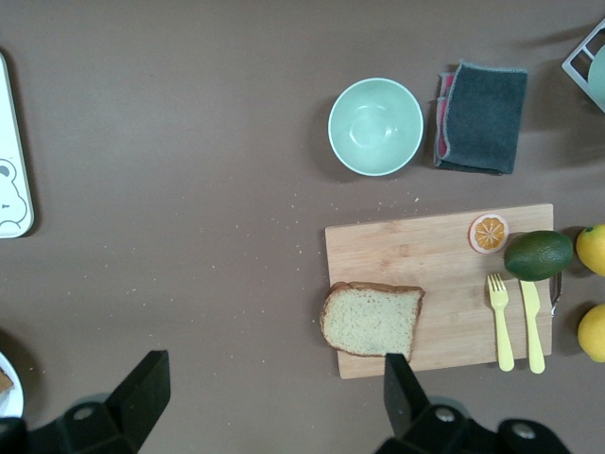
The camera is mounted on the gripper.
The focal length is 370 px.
up/down move to align with the blue bowl @ (374,123) (tool frame): 16.3 centimetres up
axial distance tip to the blue bowl @ (374,123): 35.2 centimetres
remaining stroke from fingertips to the cutting board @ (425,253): 36.5 centimetres
the blue bowl @ (374,123) sideways correction: 10.9 centimetres right
left or right from the jaws to the cutting board: right
